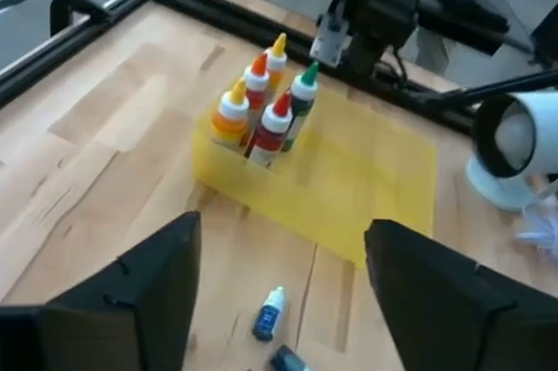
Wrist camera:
For alignment with the white cap at (231,111), what lateral step should the arm take in m? Answer: left: 0.031
Using the camera on my hand, how far up or down is the small bottle at (271,310) from where I point in m? Answer: down: 0.172
Along the approach direction, how far must the gripper still advance to reach the small bottle at (271,310) in m? Answer: 0.168
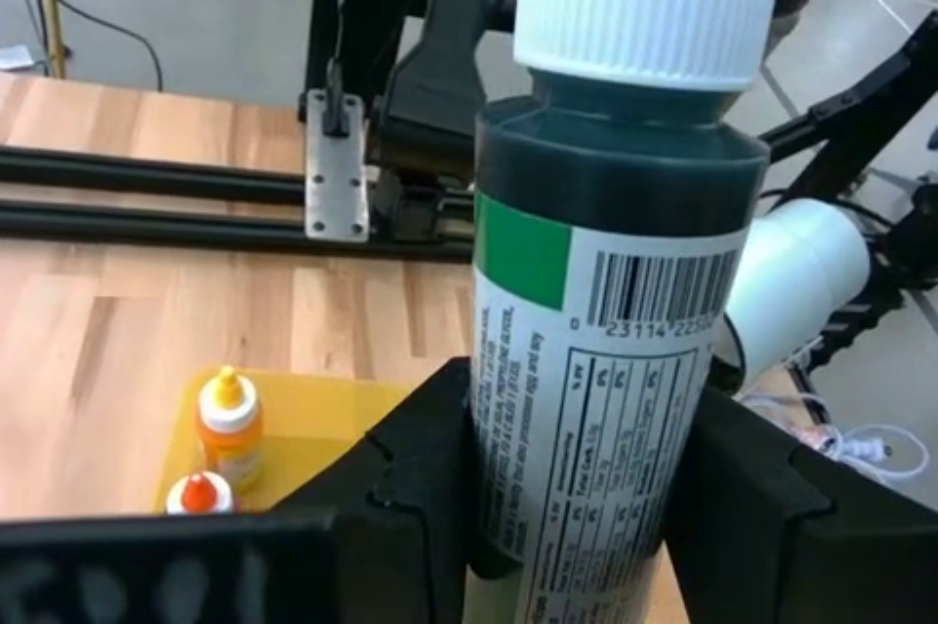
Using the camera on my hand, how far up or down is the bottle at (619,176) from where I point in m? Answer: up: 0.044
